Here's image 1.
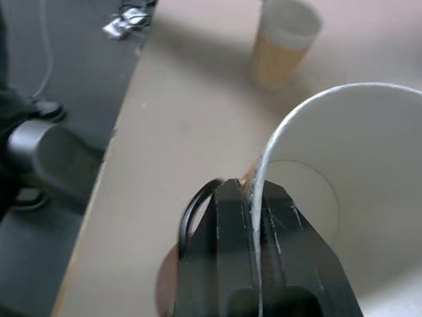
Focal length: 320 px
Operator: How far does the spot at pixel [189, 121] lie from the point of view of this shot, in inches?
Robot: 13.7 in
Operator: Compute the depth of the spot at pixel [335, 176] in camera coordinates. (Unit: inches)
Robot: 5.3 in
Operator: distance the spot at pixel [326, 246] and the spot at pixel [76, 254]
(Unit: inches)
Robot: 9.6 in
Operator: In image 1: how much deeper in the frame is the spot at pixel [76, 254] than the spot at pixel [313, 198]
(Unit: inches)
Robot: 4.7 in
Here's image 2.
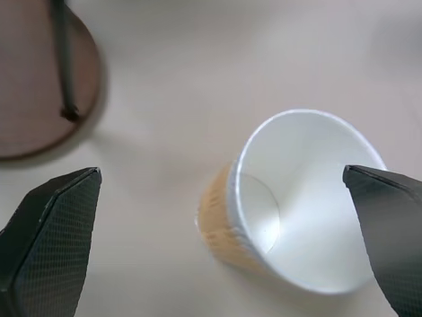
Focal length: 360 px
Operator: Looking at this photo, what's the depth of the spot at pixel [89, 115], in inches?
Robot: 8.0 in
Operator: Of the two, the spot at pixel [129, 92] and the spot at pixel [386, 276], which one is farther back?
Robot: the spot at pixel [129, 92]
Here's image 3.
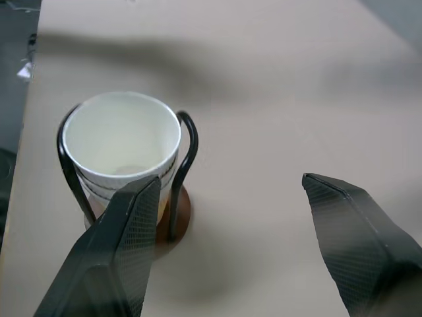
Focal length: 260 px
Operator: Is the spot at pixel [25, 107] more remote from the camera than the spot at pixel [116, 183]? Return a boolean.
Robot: true
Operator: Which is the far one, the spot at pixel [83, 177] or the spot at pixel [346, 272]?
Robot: the spot at pixel [83, 177]
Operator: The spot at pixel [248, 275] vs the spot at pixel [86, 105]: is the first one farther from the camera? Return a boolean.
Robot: true
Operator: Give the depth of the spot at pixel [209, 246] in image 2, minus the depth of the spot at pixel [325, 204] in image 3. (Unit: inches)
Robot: 4.7 in
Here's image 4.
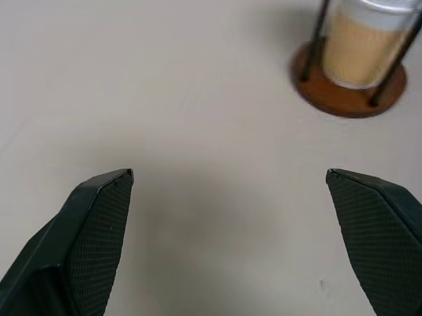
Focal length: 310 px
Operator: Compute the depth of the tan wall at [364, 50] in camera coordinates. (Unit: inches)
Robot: 10.1 in
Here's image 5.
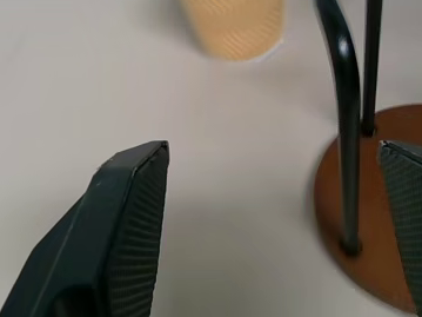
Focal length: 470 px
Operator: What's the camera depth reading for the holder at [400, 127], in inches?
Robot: 9.0 in
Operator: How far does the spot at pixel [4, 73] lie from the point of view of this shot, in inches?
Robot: 13.2 in
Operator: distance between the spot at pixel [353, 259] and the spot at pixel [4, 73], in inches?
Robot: 10.7 in
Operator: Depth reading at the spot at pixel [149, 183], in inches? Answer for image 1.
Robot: 11.9 in
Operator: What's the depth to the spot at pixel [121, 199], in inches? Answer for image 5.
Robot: 2.9 in
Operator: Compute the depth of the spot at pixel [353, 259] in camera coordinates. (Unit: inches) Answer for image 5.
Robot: 7.9 in
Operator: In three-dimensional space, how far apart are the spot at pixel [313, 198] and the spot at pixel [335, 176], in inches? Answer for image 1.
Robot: 0.5 in
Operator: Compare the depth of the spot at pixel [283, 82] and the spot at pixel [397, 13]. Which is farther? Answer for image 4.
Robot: the spot at pixel [283, 82]
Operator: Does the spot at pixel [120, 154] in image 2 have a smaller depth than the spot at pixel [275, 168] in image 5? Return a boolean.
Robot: true
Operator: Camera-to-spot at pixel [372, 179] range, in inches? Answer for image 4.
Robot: 3.3 in
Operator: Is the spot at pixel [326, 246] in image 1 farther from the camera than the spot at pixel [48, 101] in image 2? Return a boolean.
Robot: false
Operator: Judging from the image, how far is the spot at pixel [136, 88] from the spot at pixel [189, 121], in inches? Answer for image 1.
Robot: 2.9 in
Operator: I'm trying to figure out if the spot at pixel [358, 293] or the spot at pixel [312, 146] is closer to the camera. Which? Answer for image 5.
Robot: the spot at pixel [358, 293]
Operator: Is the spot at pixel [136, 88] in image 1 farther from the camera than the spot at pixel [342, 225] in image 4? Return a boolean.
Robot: true
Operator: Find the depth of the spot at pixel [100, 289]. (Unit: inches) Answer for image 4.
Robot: 2.8 in
